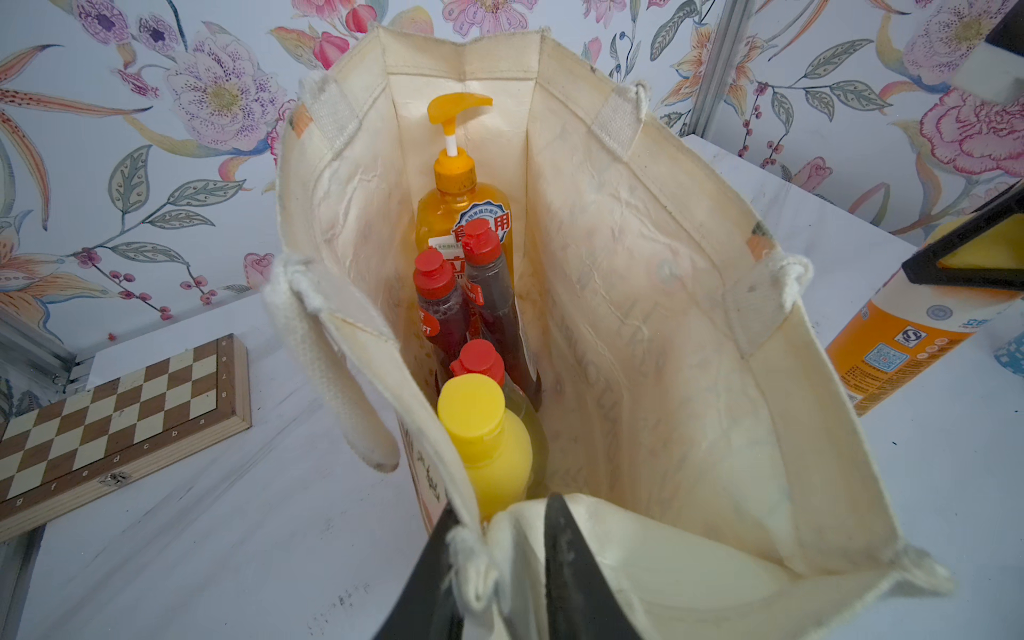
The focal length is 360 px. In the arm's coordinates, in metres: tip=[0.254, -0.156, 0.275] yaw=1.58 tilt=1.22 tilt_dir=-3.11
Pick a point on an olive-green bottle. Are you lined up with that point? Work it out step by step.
Olive-green bottle: pixel (476, 358)
Going straight down, the gripper lands at: (520, 616)
Error right in the image ≈ -0.020 m
Error up in the image ≈ 0.095 m
Image right, in the arm's axes = (cos(yaw), sin(yaw)) = (cos(1.58), sin(1.58)) = (-0.009, 1.000)
Image up, in the arm's axes = (-sin(yaw), cos(yaw)) = (-1.000, -0.009)
Move = error right · image right + error up · image up = -0.020 · (-0.009, 1.000) + 0.095 · (-1.000, -0.009) = (-0.095, -0.021) m
Target = tip + move = (0.254, -0.156) + (-0.095, -0.021) = (0.159, -0.177) m
Distance to move = √((-0.095)² + (-0.021)²) = 0.097 m
Lined up (within 0.02 m)? 0.097 ≥ 0.02, so no
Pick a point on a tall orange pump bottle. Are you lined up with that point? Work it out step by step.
Tall orange pump bottle: pixel (461, 210)
Going straight down, the gripper lands at: (520, 616)
Error right in the image ≈ -0.042 m
Error up in the image ≈ 0.235 m
Image right, in the arm's axes = (cos(yaw), sin(yaw)) = (cos(1.58), sin(1.58)) = (-0.009, 1.000)
Image up, in the arm's axes = (-sin(yaw), cos(yaw)) = (-1.000, -0.009)
Move = error right · image right + error up · image up = -0.042 · (-0.009, 1.000) + 0.235 · (-1.000, -0.009) = (-0.235, -0.044) m
Target = tip + move = (0.254, -0.156) + (-0.235, -0.044) = (0.019, -0.200) m
Distance to move = √((-0.235)² + (-0.044)²) = 0.239 m
Lined up (within 0.02 m)? 0.239 ≥ 0.02, so no
